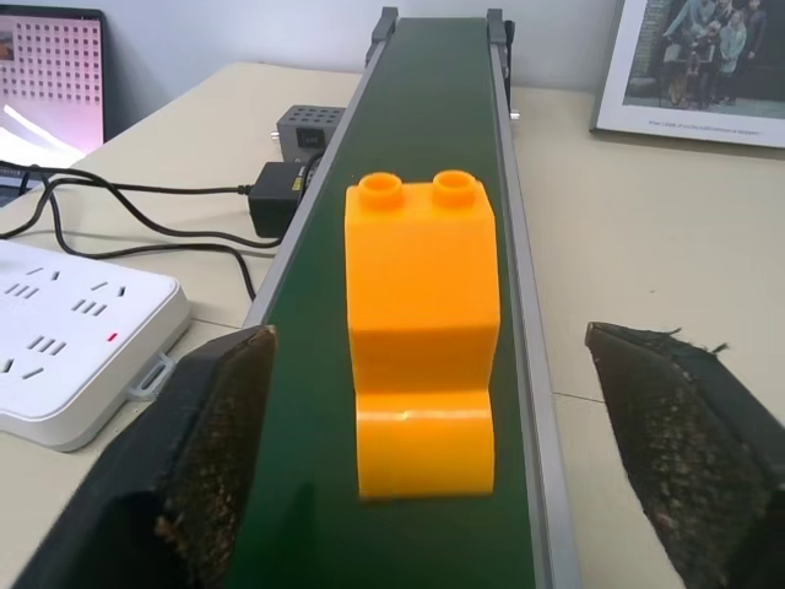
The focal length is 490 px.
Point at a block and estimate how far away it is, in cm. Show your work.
Location: (421, 324)
Edges: (419, 183), (430, 495)
Size in pixels = sqrt((430 - 419)**2 + (495 - 183)**2) = 312 px
Physical size ~ 7.1 cm
Distance = focal length * physical size / size in pixels = 490 * 7.1 / 312 = 11.2 cm
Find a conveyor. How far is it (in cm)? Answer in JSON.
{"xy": [428, 112], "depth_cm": 30.5}
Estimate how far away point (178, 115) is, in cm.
49.5
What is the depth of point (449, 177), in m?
0.101
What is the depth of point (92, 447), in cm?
21.2
